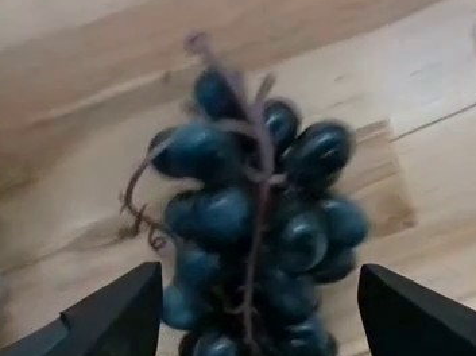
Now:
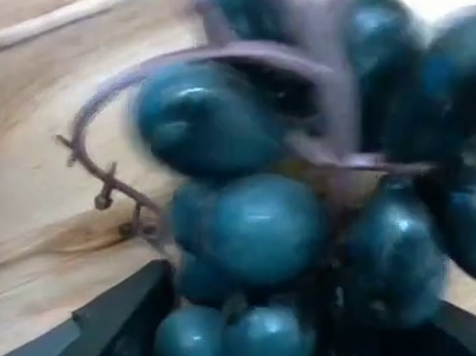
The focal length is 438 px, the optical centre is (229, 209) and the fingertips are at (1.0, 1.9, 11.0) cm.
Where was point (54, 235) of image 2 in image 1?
[76, 238]
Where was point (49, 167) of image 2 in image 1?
[73, 195]
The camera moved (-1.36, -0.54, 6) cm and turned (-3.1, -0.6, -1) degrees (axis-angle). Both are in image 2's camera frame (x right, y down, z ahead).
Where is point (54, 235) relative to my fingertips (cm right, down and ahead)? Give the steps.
In image 1: (76, 238)
Lens distortion: small
Corrected for the turn = (76, 238) rotated by (3.1, 0.6, 1) degrees = (81, 212)
Shift in x = 81 − 54 = 27 px
Pixels from centre = 81 − 229 = -148 px
Depth = (focal length × move right − pixels from centre × move ahead) ÷ shift = (438 × (-1.36) − (-148) × 6) ÷ 27 = (-595.68 − (-888)) ÷ 27 = 292.32 ÷ 27 = 10.8 cm
Right of the camera = (x − centre x) × depth ÷ focal length = (54 − 229) × 10.8 ÷ 438 = -4.3 cm
Down from the camera = (y − centre y) × depth ÷ focal length = (235 − 209) × 10.8 ÷ 438 = 0.6 cm
Offset = (right, down, depth) − fingertips = (-4.3, 0.6, 10.8) − (1.0, 1.9, 11.0) = (-5.3, -1.3, -0.2) cm
Would closing now pinch that exact spot? no
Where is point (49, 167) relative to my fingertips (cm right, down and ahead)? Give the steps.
In image 1: (73, 195)
Lens distortion: small
Corrected for the turn = (73, 195) rotated by (3.1, 0.6, 1) degrees = (78, 169)
Shift in x = 78 − 49 = 29 px
Pixels from centre = 78 − 229 = -151 px
Depth = (focal length × move right − pixels from centre × move ahead) ÷ shift = (438 × (-1.36) − (-151) × 6) ÷ 29 = (-595.68 − (-906)) ÷ 29 = 310.32 ÷ 29 = 10.7 cm
Right of the camera = (x − centre x) × depth ÷ focal length = (49 − 229) × 10.7 ÷ 438 = -4.4 cm
Down from the camera = (y − centre y) × depth ÷ focal length = (167 − 209) × 10.7 ÷ 438 = -1.0 cm
Offset = (right, down, depth) − fingertips = (-4.4, -1.0, 10.7) − (1.0, 1.9, 11.0) = (-5.4, -2.9, -0.3) cm
Would closing now pinch that exact spot? no
